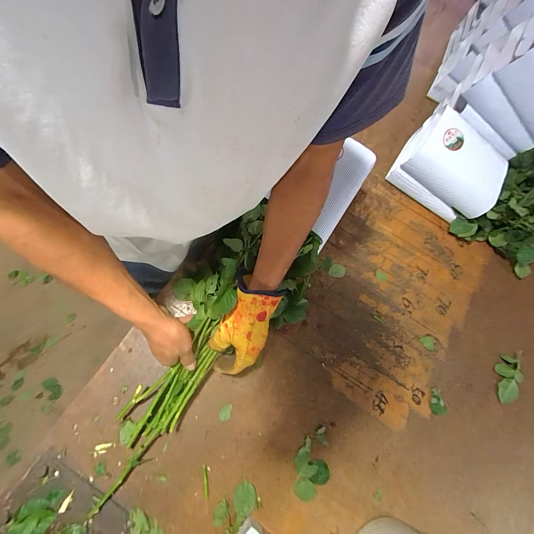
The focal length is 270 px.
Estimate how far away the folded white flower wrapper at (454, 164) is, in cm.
66.3
